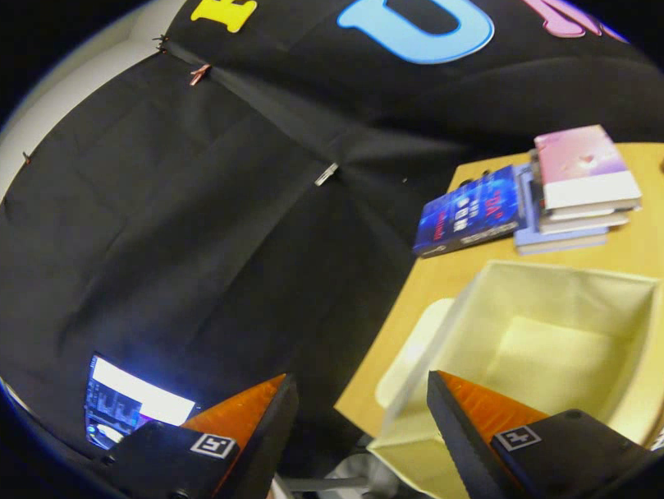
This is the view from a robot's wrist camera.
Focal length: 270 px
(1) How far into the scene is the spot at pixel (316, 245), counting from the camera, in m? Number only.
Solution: 0.891
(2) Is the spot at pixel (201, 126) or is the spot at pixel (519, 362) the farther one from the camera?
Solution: spot at pixel (201, 126)
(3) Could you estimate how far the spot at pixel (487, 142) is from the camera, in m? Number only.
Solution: 0.611
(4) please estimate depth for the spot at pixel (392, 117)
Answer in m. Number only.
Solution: 0.699
